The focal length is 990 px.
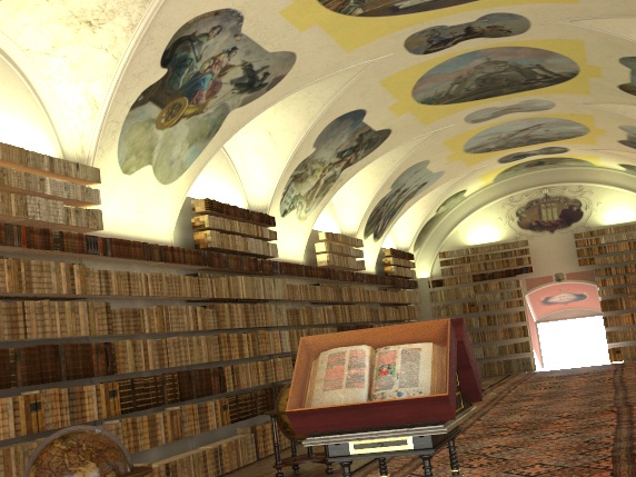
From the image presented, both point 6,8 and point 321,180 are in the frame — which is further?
point 321,180

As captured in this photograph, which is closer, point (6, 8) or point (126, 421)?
point (6, 8)

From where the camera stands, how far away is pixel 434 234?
38828 mm

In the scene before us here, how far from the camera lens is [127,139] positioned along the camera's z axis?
15239 mm

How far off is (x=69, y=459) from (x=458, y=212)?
31.2 meters

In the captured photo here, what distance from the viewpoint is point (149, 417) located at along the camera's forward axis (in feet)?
48.3

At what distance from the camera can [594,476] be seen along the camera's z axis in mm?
11524

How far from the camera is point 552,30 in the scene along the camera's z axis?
1909 centimetres

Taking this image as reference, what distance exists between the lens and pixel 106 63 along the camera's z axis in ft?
45.5

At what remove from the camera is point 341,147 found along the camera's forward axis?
23501mm

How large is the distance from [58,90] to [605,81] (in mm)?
13648

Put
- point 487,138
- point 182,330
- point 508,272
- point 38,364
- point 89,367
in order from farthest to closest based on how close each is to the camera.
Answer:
point 508,272
point 487,138
point 182,330
point 89,367
point 38,364

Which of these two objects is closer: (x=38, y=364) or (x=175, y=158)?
(x=38, y=364)

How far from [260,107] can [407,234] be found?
63.2 ft

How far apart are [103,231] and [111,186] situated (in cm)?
73

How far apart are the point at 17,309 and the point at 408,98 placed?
13.0 m

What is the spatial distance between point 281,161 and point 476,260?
17.4 m

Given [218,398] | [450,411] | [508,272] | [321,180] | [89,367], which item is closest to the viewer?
[450,411]

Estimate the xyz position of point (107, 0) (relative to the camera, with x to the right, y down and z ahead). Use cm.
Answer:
(-282, -319, 1302)

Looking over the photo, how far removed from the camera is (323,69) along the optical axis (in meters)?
18.6

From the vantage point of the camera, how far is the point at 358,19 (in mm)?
16926

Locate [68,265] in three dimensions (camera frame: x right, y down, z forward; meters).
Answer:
(-3.34, 0.36, 13.14)

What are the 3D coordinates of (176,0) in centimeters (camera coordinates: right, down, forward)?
(-195, -327, 1338)
